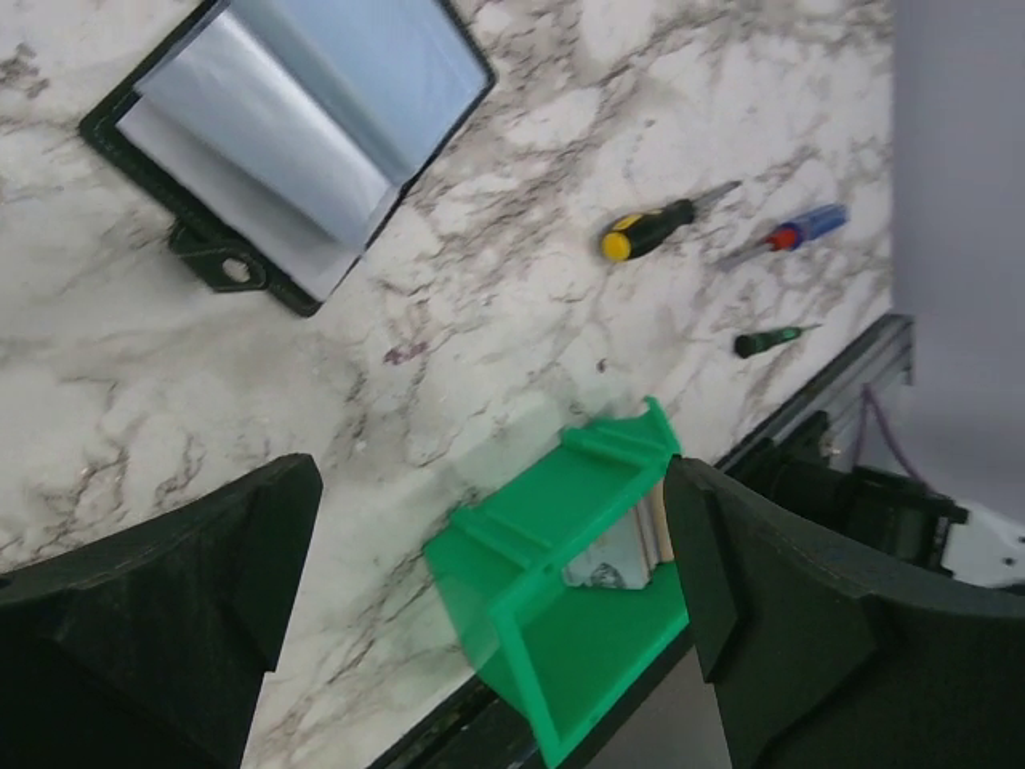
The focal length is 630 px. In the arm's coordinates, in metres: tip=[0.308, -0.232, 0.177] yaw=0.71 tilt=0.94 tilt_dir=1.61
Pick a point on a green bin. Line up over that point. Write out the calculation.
Green bin: pixel (561, 649)
Going straight down, the gripper lands at: (261, 382)
Error right in the picture ≈ 0.156 m
Error up in the picture ≈ -0.179 m
Picture right, in the arm's axes = (cos(yaw), sin(yaw)) = (cos(0.71), sin(0.71)) = (0.758, 0.652)
Picture up, in the arm's axes = (-sin(yaw), cos(yaw)) = (-0.652, 0.758)
Move = error right × picture right + error up × picture up = 0.156 × (0.758, 0.652) + (-0.179) × (-0.652, 0.758) = (0.235, -0.034) m
New position = tip + move = (0.308, -0.232) + (0.235, -0.034) = (0.543, -0.266) m
Distance to move = √(0.235² + (-0.034)²) = 0.237 m
Already lined up (within 0.02 m)? 0.237 ≥ 0.02, so no
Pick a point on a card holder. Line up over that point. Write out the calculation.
Card holder: pixel (218, 255)
Going straight down, the gripper lands at: (261, 382)
Error right in the picture ≈ -0.023 m
Error up in the picture ≈ 0.053 m
Picture right, in the arm's axes = (cos(yaw), sin(yaw)) = (cos(0.71), sin(0.71)) = (0.758, 0.652)
Picture up, in the arm's axes = (-sin(yaw), cos(yaw)) = (-0.652, 0.758)
Move = error right × picture right + error up × picture up = -0.023 × (0.758, 0.652) + 0.053 × (-0.652, 0.758) = (-0.052, 0.025) m
New position = tip + move = (0.308, -0.232) + (-0.052, 0.025) = (0.256, -0.207) m
Distance to move = √((-0.052)² + 0.025²) = 0.058 m
Already lined up (within 0.02 m)? 0.058 ≥ 0.02, so no
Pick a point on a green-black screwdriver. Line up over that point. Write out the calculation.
Green-black screwdriver: pixel (748, 345)
Going straight down, the gripper lands at: (261, 382)
Error right in the picture ≈ 0.375 m
Error up in the picture ≈ -0.011 m (measured in the arm's xy plane; from this camera angle, the point appears above the landing spot)
Picture right, in the arm's axes = (cos(yaw), sin(yaw)) = (cos(0.71), sin(0.71)) = (0.758, 0.652)
Picture up, in the arm's axes = (-sin(yaw), cos(yaw)) = (-0.652, 0.758)
Move = error right × picture right + error up × picture up = 0.375 × (0.758, 0.652) + (-0.011) × (-0.652, 0.758) = (0.291, 0.236) m
New position = tip + move = (0.308, -0.232) + (0.291, 0.236) = (0.599, 0.004) m
Distance to move = √(0.291² + 0.236²) = 0.375 m
Already lined up (within 0.02 m)? 0.375 ≥ 0.02, so no
